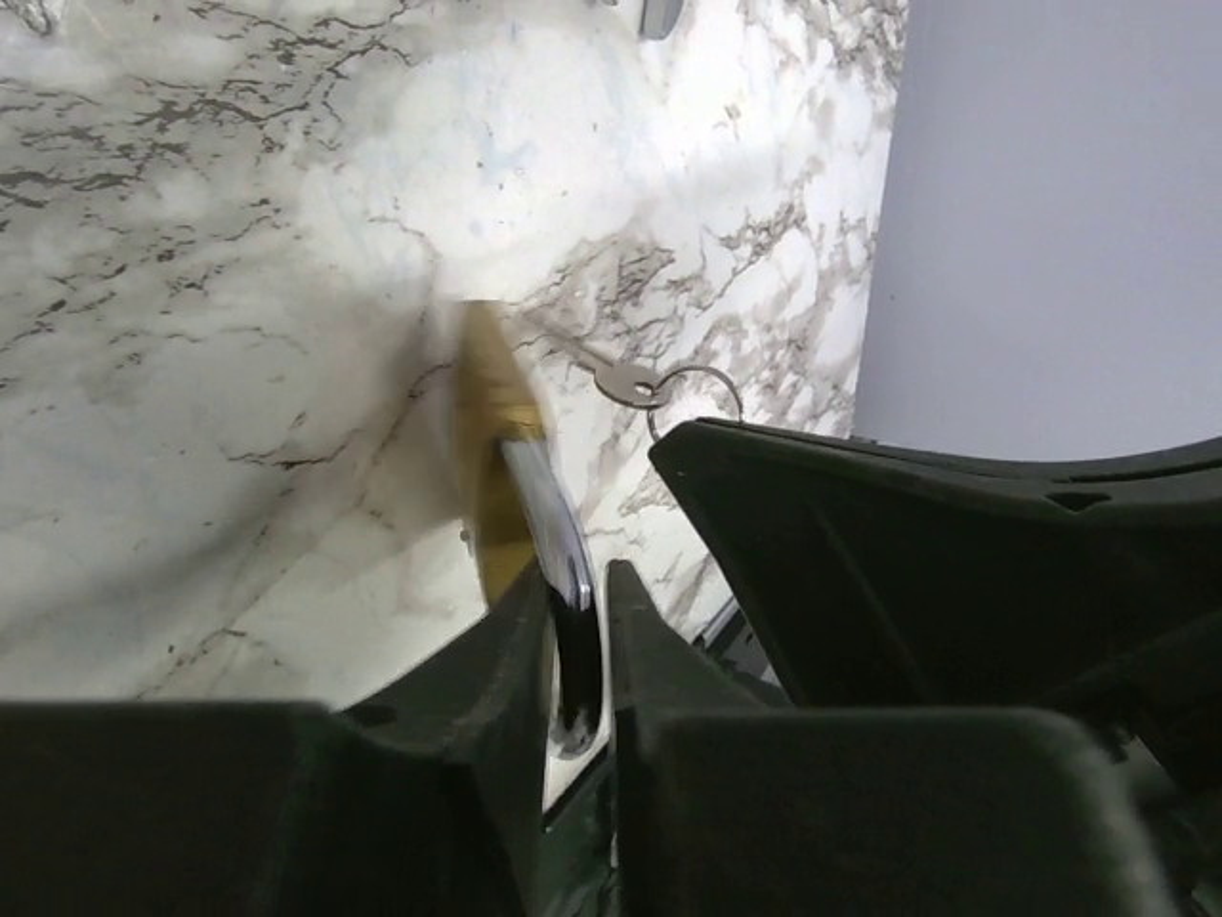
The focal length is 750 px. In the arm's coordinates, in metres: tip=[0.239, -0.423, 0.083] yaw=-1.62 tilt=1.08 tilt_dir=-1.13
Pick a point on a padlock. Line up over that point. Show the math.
Padlock: pixel (487, 451)
Going straight down, the gripper lands at: (355, 485)
Error right in the picture ≈ 0.004 m
Error up in the picture ≈ 0.016 m
Picture right, in the arm's axes = (cos(yaw), sin(yaw)) = (cos(-1.62), sin(-1.62)) = (-0.049, -0.999)
Picture up, in the arm's axes = (-sin(yaw), cos(yaw)) = (0.999, -0.049)
Move = error right * picture right + error up * picture up = 0.004 * (-0.049, -0.999) + 0.016 * (0.999, -0.049) = (0.016, -0.005) m
New position = tip + move = (0.239, -0.423) + (0.016, -0.005) = (0.255, -0.428) m
Length of the move = sqrt(0.016^2 + (-0.005)^2) = 0.017 m
Lined up before moving (within 0.02 m)? 0.017 < 0.02, so yes
